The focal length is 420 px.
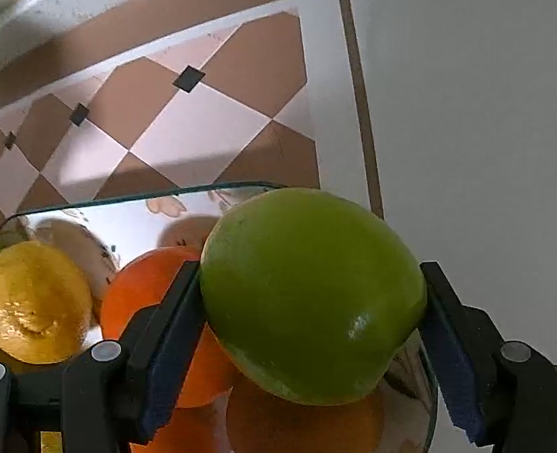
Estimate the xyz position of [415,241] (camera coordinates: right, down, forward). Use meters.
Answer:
(0.055, 0.007, 0.162)

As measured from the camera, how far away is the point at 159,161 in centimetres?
20.6

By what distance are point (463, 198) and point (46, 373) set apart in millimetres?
152

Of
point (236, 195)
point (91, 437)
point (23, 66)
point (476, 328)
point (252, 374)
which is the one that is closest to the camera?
point (91, 437)

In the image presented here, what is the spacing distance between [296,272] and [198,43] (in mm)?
154

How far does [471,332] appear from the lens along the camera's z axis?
0.264 feet

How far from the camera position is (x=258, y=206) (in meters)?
0.105

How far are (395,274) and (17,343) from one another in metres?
0.176

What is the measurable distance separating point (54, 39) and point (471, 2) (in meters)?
0.262

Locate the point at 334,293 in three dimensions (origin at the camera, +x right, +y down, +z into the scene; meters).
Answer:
(0.012, 0.015, 0.090)

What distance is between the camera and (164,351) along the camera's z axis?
82 mm

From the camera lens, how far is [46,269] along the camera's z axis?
0.178m

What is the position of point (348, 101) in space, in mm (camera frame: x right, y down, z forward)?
(30, -53, 170)

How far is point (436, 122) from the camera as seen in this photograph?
157 mm

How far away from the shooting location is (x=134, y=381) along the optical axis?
0.239 ft

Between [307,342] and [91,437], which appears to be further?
[307,342]

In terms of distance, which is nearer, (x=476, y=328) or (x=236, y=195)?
(x=476, y=328)

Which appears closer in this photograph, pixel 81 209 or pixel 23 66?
pixel 81 209

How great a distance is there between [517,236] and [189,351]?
5.05 inches

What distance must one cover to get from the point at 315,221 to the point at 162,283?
0.231 ft

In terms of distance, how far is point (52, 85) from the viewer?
9.47 inches

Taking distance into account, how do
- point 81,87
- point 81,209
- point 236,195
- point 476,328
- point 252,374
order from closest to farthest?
1. point 476,328
2. point 252,374
3. point 236,195
4. point 81,209
5. point 81,87

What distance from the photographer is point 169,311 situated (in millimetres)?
92
